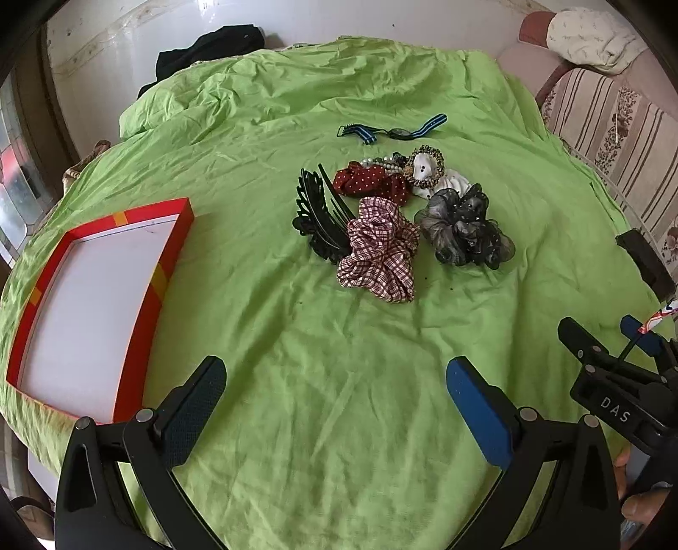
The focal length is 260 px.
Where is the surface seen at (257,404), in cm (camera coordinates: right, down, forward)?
(-5.3, 8.1, 15.5)

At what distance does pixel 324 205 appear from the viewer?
22.9cm

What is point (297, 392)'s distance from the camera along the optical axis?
0.160m

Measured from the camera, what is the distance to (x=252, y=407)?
0.153 metres

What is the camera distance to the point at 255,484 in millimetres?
122

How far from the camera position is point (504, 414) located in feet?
0.199

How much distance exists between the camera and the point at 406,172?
0.299 meters

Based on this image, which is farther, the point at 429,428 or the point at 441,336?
the point at 441,336

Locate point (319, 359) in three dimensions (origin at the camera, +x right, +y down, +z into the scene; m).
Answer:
(-0.012, 0.053, 0.176)

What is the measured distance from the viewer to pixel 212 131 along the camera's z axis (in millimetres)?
456

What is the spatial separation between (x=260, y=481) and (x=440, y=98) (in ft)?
2.269

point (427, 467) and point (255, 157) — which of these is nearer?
point (427, 467)

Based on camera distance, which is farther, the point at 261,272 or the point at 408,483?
the point at 261,272

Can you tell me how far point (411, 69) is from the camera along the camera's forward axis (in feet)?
1.387

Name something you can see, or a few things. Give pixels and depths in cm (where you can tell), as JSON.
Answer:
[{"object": "red-rimmed box", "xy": [140, 296]}, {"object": "blue striped watch", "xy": [396, 131], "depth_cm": 43.1}, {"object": "red dotted scrunchie", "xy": [370, 182], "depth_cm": 26.5}, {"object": "grey sheer scrunchie", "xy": [464, 226], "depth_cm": 20.3}, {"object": "checked red-and-white scrunchie", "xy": [381, 254], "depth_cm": 19.0}]

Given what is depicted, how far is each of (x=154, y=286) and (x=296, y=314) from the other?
13.2cm

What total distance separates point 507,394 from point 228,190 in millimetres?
381

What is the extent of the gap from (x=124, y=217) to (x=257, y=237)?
216 millimetres
